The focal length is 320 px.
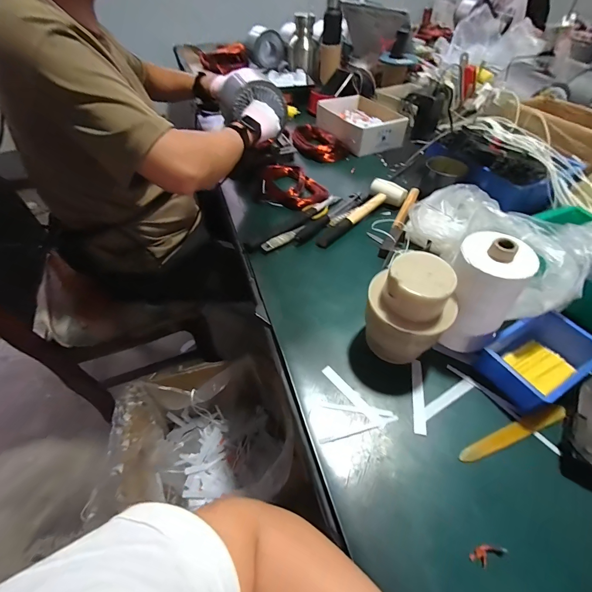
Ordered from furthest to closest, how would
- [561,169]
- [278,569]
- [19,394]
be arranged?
[19,394]
[561,169]
[278,569]

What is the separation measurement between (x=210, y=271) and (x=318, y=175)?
0.43 m

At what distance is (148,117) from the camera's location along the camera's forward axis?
0.55 m

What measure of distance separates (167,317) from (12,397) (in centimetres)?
98.5

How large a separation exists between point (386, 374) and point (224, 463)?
22.93 inches

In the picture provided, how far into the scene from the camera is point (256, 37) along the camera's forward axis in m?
1.54

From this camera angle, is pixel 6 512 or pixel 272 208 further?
pixel 6 512

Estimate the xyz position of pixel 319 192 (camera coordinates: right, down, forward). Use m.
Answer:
(0.059, -0.259, 0.792)

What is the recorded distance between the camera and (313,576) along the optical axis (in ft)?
0.81

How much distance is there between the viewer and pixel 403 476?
1.242 feet

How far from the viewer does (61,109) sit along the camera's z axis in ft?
1.92

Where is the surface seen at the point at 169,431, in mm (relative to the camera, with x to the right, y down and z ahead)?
(-395, 424, 994)

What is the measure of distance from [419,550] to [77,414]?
144.3cm

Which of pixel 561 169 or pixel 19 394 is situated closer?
pixel 561 169

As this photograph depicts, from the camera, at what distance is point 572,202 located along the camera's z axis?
2.243ft

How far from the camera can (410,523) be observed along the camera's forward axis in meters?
0.35

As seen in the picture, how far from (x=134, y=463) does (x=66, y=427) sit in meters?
0.83

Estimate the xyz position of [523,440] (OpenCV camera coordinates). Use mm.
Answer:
(290, 185, 404)

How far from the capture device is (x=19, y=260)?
78.6 cm

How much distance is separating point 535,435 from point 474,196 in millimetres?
462

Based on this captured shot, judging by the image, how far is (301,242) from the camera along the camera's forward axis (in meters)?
0.67

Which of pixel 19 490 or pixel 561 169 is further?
pixel 19 490

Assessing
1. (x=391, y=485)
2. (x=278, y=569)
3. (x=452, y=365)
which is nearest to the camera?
(x=278, y=569)
